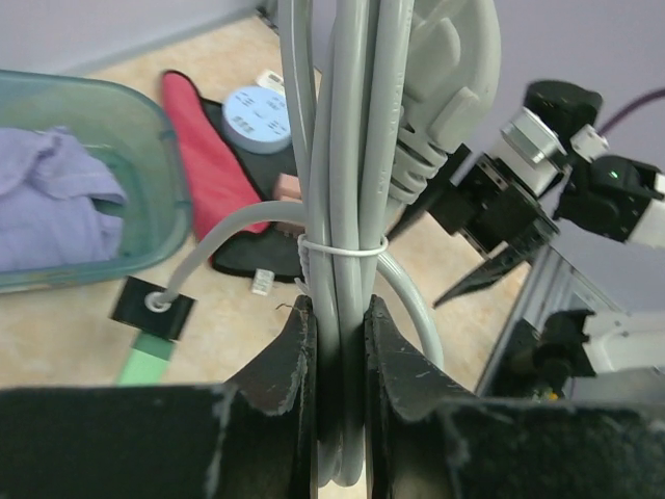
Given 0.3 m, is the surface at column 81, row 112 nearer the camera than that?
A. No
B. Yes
A. No
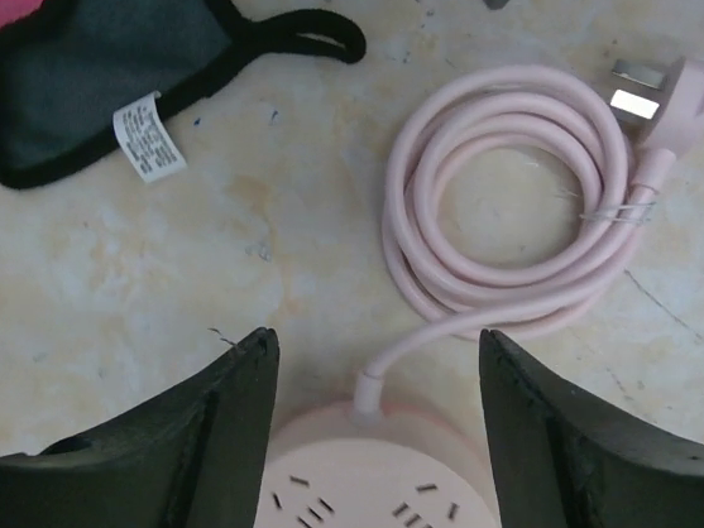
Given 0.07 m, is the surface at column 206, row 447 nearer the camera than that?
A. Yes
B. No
B. No
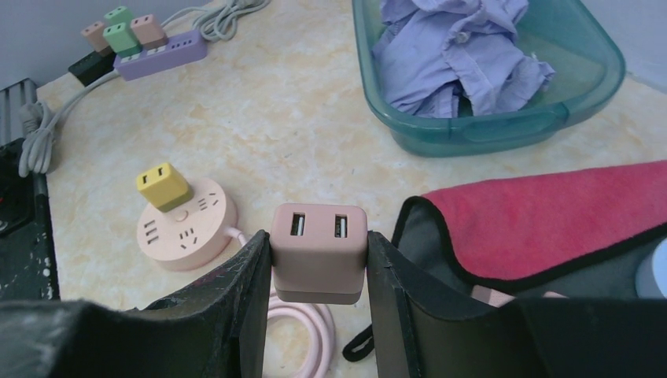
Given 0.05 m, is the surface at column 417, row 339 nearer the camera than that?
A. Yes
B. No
B. No
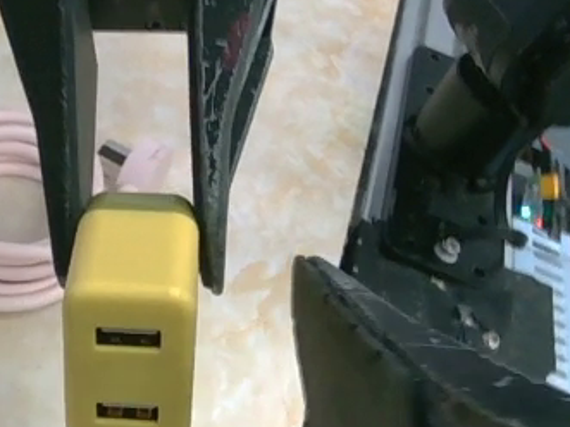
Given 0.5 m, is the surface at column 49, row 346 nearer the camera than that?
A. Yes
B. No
A. Yes
